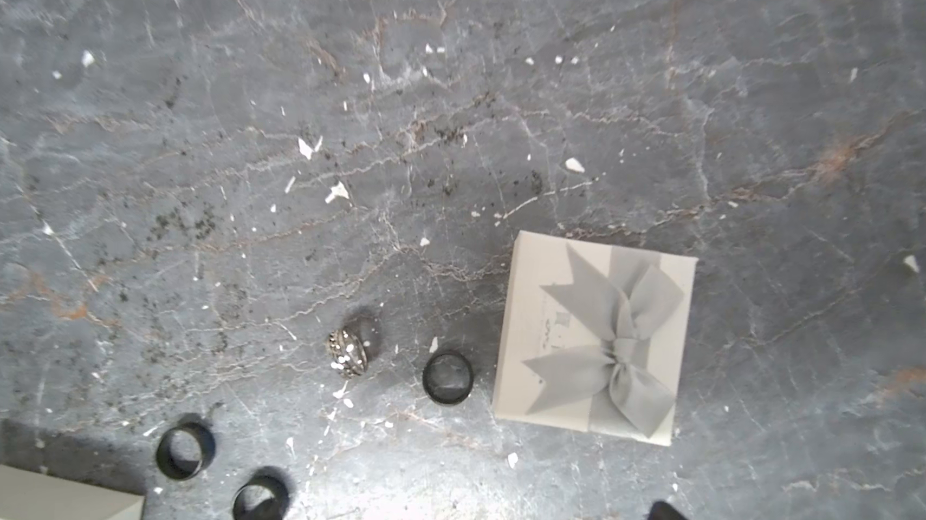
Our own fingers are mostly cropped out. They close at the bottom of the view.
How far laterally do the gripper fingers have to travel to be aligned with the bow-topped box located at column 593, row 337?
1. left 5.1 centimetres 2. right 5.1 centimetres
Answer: 2. right 5.1 centimetres
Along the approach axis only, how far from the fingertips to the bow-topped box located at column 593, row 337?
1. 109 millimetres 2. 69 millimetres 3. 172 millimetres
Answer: 2. 69 millimetres
